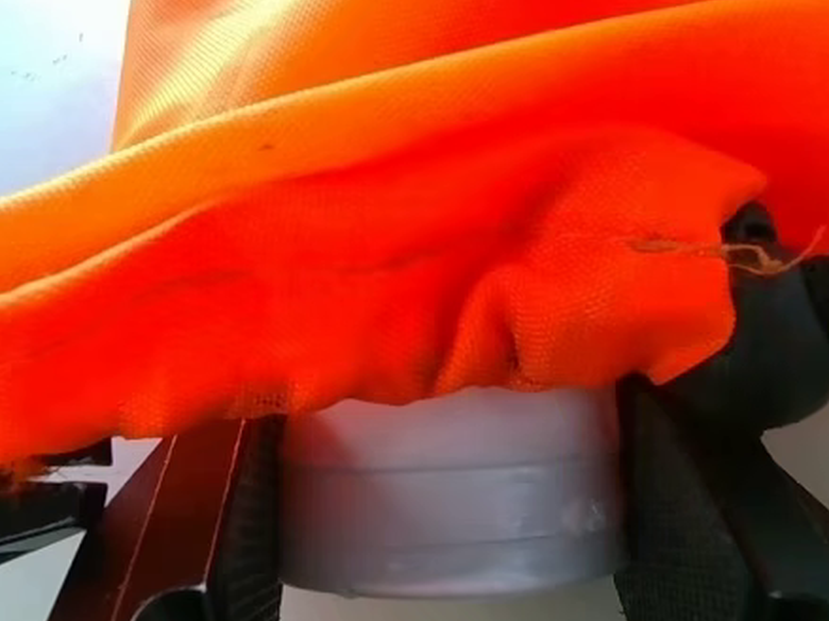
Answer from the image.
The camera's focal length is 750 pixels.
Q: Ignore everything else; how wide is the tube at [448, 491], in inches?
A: 0.8 in
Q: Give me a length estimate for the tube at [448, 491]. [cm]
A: 3.5 cm
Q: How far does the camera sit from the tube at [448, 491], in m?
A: 0.071 m
